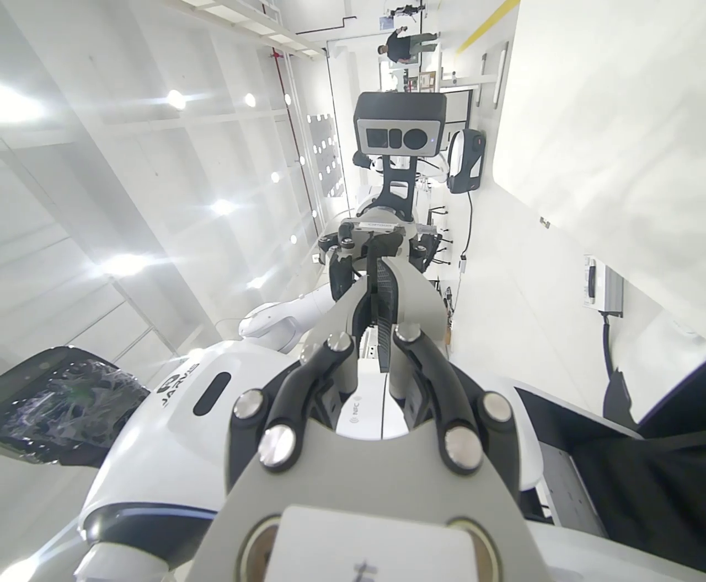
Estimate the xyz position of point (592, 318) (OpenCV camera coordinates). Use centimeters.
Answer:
(109.2, 23.3, 122.8)

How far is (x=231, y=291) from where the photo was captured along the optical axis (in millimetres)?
5223

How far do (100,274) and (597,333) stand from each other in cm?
557.7

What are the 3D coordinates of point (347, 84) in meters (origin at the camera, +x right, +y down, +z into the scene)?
(-0.703, -4.888, 6.384)

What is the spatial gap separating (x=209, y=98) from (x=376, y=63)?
3876 mm

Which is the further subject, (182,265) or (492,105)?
(182,265)

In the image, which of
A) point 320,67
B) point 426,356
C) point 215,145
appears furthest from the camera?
point 320,67

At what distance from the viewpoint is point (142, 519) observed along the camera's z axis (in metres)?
0.30

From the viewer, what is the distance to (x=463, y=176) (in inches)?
112.47

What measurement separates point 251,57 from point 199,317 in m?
5.92

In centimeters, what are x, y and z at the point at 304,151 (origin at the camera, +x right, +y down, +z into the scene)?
(-205.3, -357.6, 723.2)

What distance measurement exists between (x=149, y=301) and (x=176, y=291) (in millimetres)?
395

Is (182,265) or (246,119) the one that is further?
(246,119)

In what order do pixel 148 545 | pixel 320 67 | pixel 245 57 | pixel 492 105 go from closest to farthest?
pixel 148 545 → pixel 492 105 → pixel 245 57 → pixel 320 67

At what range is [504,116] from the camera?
0.54m

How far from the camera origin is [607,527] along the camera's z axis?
1.380ft

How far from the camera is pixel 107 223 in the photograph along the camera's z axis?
11.778 ft

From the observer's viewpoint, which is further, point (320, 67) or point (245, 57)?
point (320, 67)

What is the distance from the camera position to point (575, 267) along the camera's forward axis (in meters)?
1.35

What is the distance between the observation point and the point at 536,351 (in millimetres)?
1749

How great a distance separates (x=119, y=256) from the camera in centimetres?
374.2

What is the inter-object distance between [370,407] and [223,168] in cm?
607.0

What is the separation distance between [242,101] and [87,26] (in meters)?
2.48
